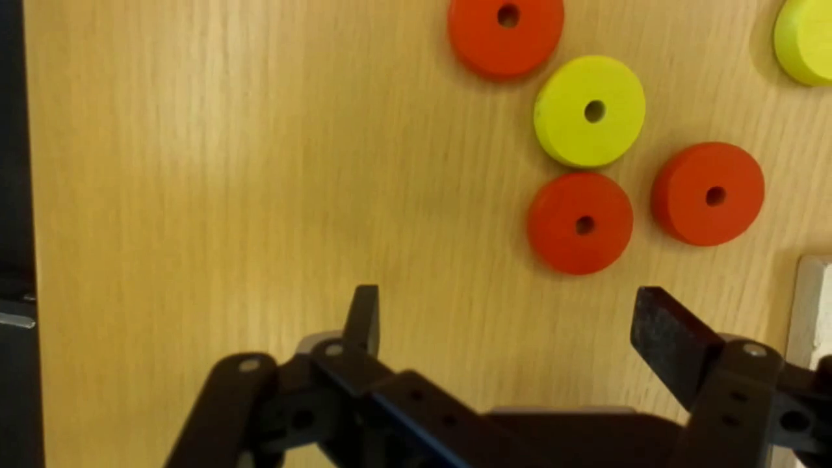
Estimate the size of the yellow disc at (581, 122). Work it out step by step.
True size ≈ 3.6 cm
Endpoints: (555, 158), (625, 65)
Apparent size = √((625 - 555)² + (158 - 65)²) = 116 px
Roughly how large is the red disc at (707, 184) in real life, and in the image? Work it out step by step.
True size ≈ 3.6 cm
Endpoints: (707, 143), (707, 245)
Apparent size = 245 - 143 = 102 px
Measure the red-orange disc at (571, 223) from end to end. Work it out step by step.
True size ≈ 3.7 cm
Endpoints: (527, 223), (632, 223)
Apparent size = 632 - 527 = 105 px
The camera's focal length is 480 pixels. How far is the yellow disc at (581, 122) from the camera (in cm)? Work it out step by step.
Depth = focal length × true size / apparent size = 480 × 3.6 / 116 = 14.9 cm
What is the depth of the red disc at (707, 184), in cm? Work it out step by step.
Depth = focal length × true size / apparent size = 480 × 3.6 / 102 = 16.9 cm
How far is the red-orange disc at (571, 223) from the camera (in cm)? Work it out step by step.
Depth = focal length × true size / apparent size = 480 × 3.7 / 105 = 16.9 cm
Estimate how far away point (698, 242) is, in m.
0.171
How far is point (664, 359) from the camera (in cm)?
14.0
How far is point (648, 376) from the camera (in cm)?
19.6
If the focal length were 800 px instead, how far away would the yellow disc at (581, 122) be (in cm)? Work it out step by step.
Depth = focal length × true size / apparent size = 800 × 3.6 / 116 = 24.8 cm
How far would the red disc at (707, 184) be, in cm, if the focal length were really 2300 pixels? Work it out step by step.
Depth = focal length × true size / apparent size = 2300 × 3.6 / 102 = 81.2 cm
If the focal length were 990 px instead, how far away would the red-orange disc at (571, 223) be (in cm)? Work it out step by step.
Depth = focal length × true size / apparent size = 990 × 3.7 / 105 = 34.9 cm
